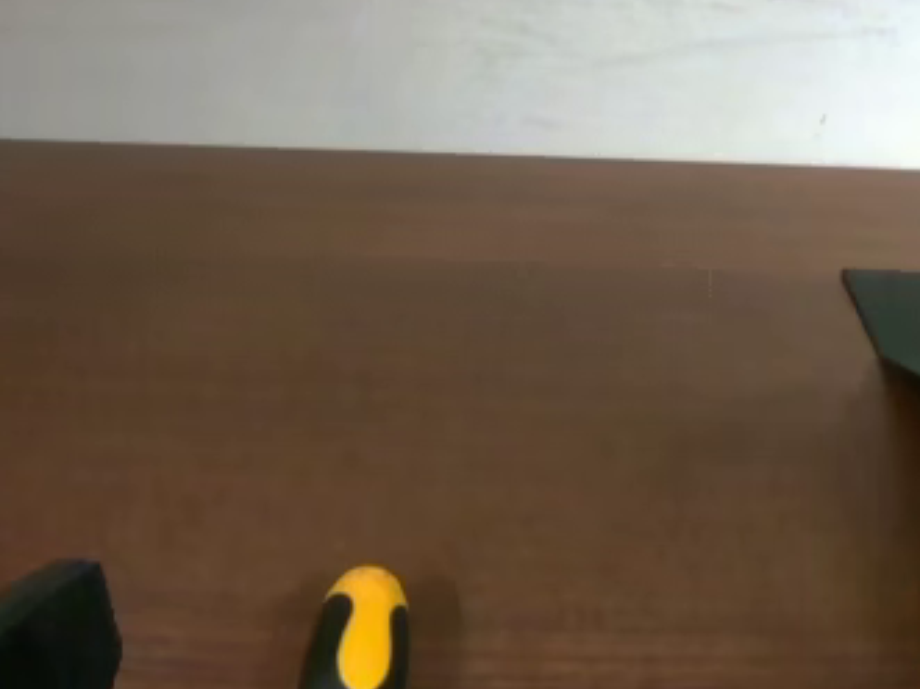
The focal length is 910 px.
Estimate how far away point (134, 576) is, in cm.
31.0
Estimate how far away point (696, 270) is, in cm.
49.6
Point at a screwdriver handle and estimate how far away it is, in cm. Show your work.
Location: (357, 657)
Endpoints: (300, 670), (405, 680)
Span in pixels = √((405 - 300)² + (680 - 670)²) = 105 px
Physical span ≈ 2.9 cm
Distance = focal length × physical span / span in pixels = 910 × 2.9 / 105 = 25.1 cm
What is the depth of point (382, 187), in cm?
58.1
